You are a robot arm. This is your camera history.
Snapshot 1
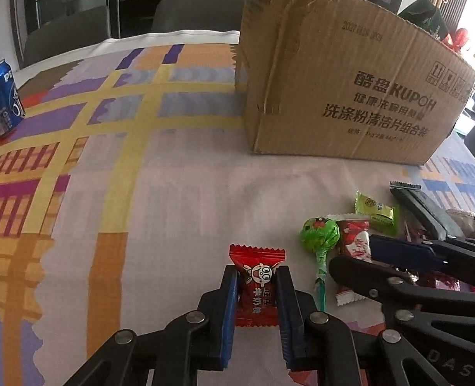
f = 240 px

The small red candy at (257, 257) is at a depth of 113 mm.
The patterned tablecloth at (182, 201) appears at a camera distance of 171 mm.
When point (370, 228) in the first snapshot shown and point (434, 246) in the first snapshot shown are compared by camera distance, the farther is point (370, 228) in the first snapshot shown.
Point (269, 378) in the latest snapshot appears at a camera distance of 100 mm.
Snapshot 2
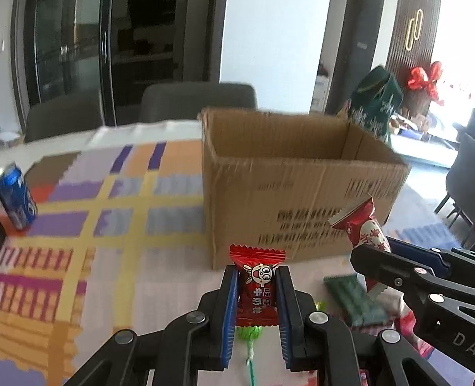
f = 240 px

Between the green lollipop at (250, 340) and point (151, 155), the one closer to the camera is the green lollipop at (250, 340).
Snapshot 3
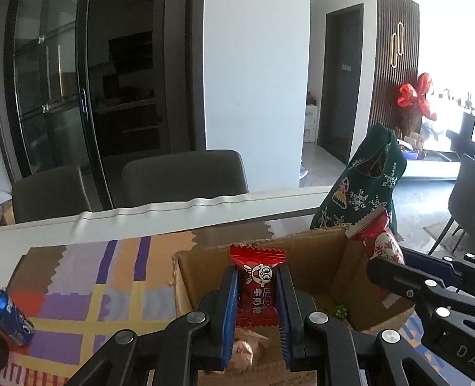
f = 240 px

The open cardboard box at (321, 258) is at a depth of 300 mm.
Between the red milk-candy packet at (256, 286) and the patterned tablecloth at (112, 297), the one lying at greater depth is the patterned tablecloth.
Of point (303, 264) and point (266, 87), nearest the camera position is point (303, 264).
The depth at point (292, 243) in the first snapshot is 156 mm.
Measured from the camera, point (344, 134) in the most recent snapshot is 3057 mm away.
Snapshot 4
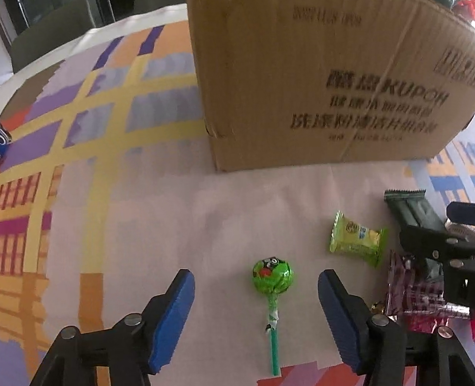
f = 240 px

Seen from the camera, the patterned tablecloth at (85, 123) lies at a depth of 234 mm.
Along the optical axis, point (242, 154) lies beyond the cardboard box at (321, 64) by 64 mm.
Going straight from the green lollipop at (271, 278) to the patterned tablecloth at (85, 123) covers 264 mm.
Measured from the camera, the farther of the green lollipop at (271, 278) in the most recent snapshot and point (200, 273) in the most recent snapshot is point (200, 273) in the most recent snapshot.
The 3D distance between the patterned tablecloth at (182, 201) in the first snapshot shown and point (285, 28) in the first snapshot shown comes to 137 mm.
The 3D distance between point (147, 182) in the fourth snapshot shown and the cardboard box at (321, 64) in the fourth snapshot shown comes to 153 mm.
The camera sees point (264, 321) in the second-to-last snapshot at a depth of 106 mm.
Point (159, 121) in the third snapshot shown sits 1505 mm from the camera.
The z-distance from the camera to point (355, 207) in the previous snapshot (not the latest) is 370 mm.
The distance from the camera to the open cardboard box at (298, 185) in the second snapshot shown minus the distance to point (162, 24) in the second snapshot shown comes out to -2454 mm.
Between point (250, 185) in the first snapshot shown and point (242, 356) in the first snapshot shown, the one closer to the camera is point (242, 356) in the first snapshot shown.
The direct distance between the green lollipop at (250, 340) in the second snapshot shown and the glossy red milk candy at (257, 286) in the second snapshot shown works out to 139 mm.
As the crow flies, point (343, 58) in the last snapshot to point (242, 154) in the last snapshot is 93 mm.
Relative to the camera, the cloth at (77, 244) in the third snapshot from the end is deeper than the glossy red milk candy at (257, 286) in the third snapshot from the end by 183 mm.
